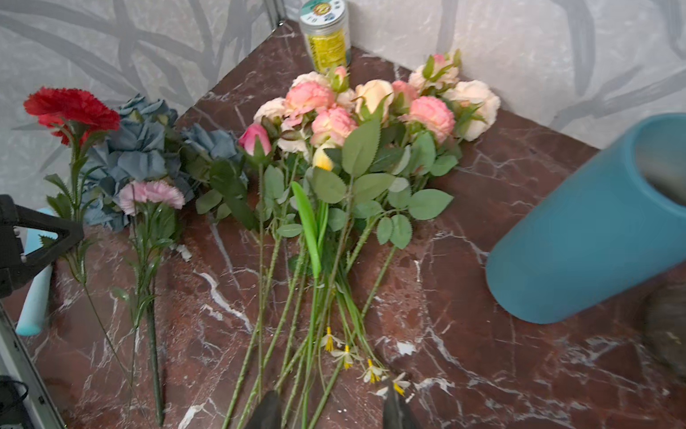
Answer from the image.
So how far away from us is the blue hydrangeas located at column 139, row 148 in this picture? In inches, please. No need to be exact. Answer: about 15 in
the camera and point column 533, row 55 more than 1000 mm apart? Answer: no
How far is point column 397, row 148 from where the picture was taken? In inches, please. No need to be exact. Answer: about 15 in
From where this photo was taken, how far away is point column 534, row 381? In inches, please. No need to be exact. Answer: about 13 in
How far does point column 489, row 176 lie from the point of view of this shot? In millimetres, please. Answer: about 441 mm
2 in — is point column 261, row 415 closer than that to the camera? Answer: no
